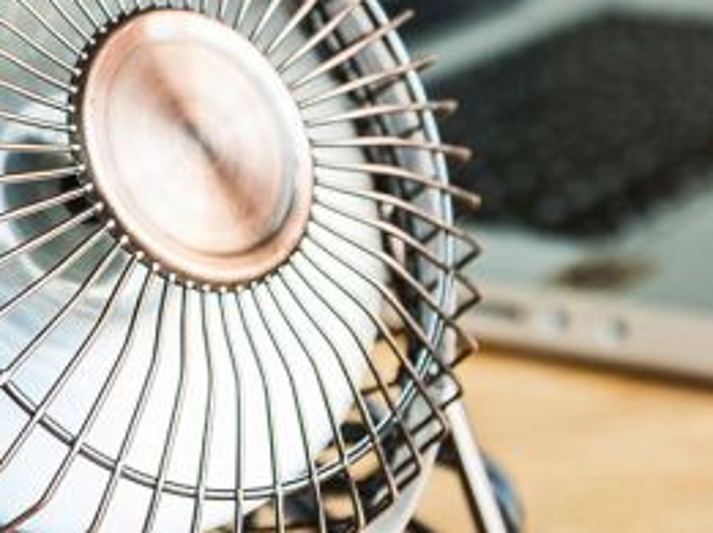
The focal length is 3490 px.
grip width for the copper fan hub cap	4.3 centimeters
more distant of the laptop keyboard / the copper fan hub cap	the laptop keyboard
